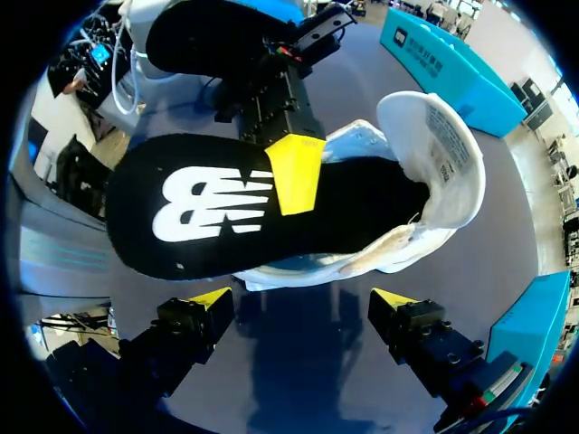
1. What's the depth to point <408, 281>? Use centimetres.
19.4 cm
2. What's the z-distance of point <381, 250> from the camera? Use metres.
0.101 m
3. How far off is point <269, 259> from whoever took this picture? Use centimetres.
9.0 cm
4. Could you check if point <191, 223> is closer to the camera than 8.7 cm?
yes
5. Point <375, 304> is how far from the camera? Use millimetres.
95 mm
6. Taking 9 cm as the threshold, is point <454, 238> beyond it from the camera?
yes
